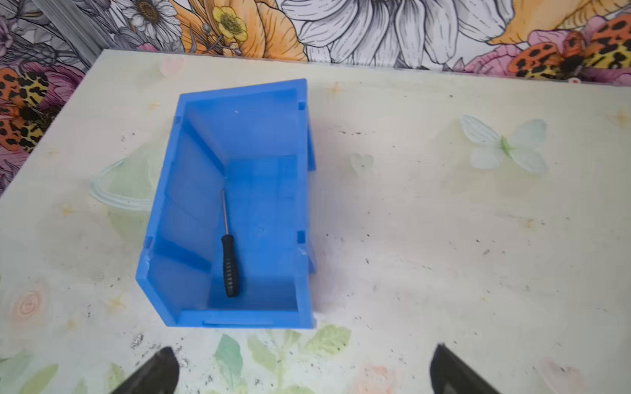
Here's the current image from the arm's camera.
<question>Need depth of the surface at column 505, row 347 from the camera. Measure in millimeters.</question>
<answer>Depth: 262 millimeters.</answer>
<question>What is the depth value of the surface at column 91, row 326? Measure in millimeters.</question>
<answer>About 312 millimeters from the camera.</answer>
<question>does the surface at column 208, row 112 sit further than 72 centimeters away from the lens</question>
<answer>No.</answer>
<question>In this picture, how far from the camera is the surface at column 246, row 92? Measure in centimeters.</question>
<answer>Approximately 29.3 centimeters.</answer>
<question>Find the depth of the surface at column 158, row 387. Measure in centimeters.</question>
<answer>Roughly 7.6 centimeters.</answer>
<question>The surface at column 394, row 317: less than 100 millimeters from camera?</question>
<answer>No.</answer>
